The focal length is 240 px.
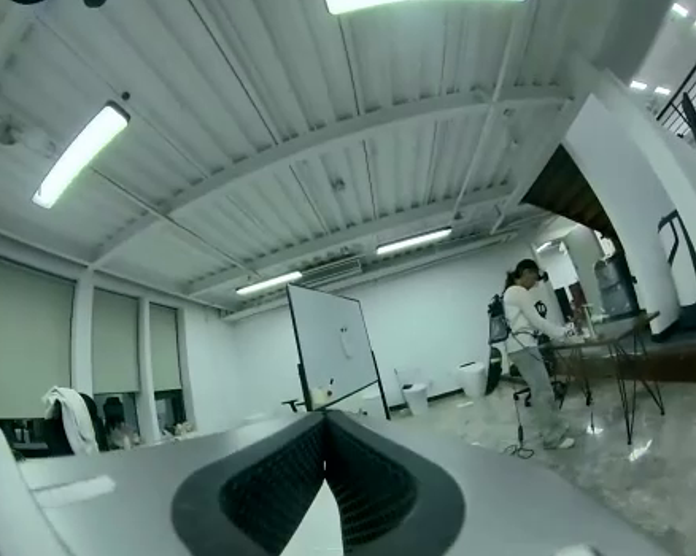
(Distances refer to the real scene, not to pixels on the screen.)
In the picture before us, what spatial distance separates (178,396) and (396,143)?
4973 mm

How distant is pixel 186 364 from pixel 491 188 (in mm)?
5791

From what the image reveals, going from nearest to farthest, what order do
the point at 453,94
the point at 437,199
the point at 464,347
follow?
the point at 453,94
the point at 437,199
the point at 464,347

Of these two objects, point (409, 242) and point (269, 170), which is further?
point (409, 242)

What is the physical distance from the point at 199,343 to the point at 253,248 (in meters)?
2.275

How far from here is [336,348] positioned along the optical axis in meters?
1.926

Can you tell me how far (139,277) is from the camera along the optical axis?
2.895 metres

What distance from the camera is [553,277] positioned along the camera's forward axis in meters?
4.765

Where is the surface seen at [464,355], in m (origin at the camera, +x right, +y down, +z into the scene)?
(2.220, 1.419, 4.214)

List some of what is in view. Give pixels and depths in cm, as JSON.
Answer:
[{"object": "whiteboard", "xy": [332, 343], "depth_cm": 191.5}]

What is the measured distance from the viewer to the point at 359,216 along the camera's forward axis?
337.9 cm

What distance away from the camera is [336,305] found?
2.241m

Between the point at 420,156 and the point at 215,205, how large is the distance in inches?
91.33

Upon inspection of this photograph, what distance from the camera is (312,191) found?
266.6 cm

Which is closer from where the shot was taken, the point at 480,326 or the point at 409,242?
the point at 409,242

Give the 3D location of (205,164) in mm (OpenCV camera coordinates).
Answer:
(-1263, -1053, 1883)

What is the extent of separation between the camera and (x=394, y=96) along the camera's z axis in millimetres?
1763

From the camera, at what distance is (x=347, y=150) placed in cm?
223.8
